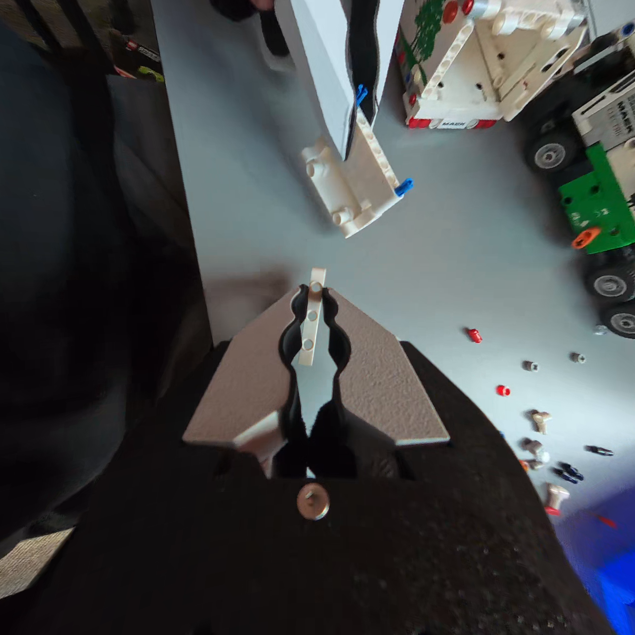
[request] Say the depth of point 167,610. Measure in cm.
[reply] 3.8 centimetres
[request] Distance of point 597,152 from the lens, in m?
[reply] 0.174 metres
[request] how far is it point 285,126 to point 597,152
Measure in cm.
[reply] 20.3 centimetres
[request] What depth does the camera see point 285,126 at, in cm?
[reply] 16.9 centimetres
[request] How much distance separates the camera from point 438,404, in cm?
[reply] 7.2 centimetres
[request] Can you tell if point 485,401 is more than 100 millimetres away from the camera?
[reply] yes
